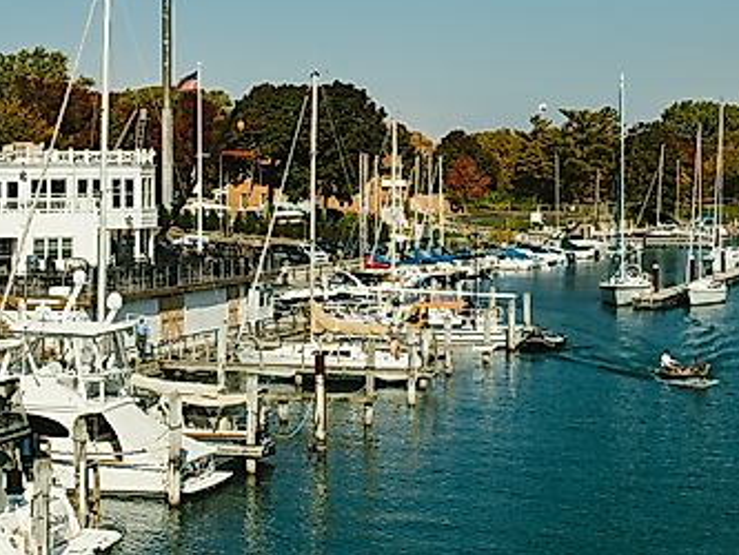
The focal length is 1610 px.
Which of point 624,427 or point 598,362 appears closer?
point 624,427

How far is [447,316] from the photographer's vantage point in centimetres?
7474

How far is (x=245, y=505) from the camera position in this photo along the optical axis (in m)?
41.1

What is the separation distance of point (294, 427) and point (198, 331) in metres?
13.1

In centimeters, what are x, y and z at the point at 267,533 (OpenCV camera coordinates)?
(-240, 601, 3826)

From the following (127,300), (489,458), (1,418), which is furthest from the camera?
(127,300)

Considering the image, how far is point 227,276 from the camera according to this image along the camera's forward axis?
221ft

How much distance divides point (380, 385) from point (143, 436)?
21.4 metres

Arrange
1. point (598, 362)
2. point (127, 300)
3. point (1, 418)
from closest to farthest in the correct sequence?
1. point (1, 418)
2. point (127, 300)
3. point (598, 362)

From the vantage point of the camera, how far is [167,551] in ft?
119

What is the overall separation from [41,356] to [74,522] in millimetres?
13647

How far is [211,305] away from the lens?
214 feet

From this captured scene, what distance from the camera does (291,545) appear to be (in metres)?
37.2

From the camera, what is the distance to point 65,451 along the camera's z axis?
132 feet

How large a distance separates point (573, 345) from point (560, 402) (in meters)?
17.0

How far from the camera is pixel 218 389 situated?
1893 inches

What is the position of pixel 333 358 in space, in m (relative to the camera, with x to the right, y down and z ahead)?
(-1.33, 3.01, 60.52)

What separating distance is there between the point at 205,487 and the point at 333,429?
11.5 meters

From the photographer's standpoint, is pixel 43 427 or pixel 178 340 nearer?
pixel 43 427

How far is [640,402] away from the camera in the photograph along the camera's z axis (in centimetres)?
5860

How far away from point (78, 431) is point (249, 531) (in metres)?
4.70

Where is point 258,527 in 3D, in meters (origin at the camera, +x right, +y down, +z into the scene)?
(-2.66, 5.95, 38.88)

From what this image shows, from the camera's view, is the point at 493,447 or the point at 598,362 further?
the point at 598,362
